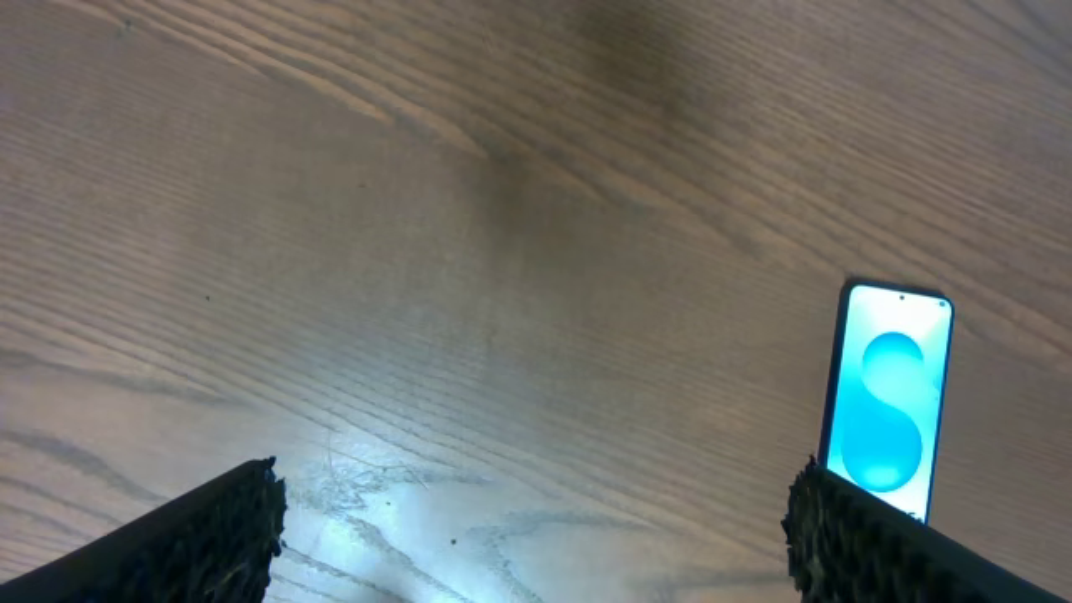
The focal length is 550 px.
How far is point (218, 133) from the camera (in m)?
0.31
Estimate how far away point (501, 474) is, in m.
0.32
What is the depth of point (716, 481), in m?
0.34
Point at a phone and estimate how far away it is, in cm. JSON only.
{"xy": [895, 319], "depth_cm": 34.5}
